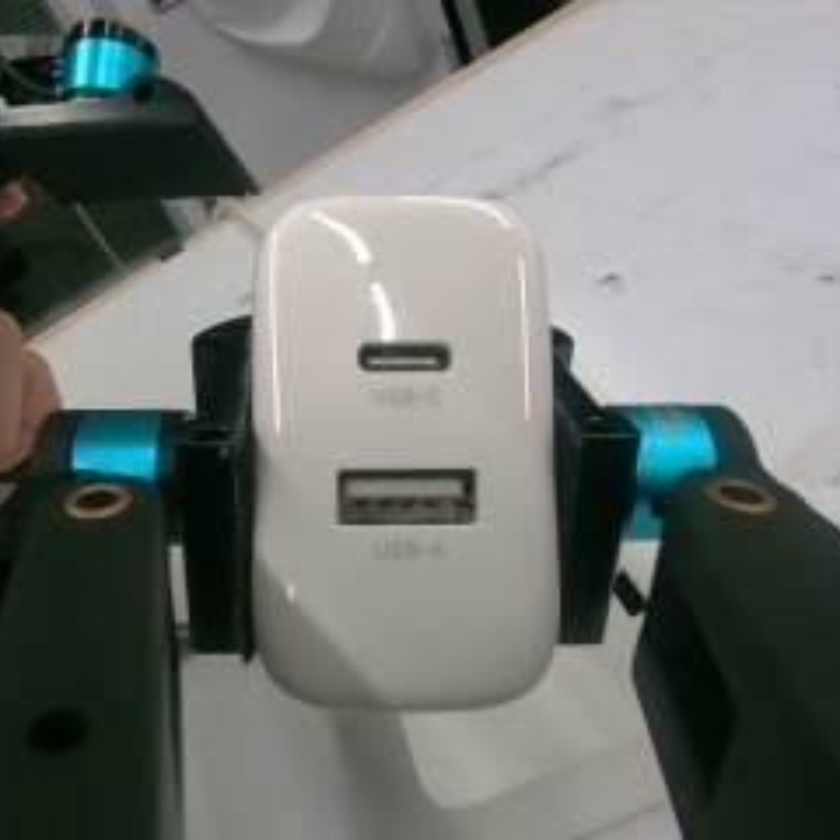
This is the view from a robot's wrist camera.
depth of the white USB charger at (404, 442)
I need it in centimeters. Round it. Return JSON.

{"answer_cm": 9}

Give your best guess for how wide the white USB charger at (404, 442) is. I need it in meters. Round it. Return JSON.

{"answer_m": 0.03}

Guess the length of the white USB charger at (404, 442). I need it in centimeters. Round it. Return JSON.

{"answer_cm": 6}

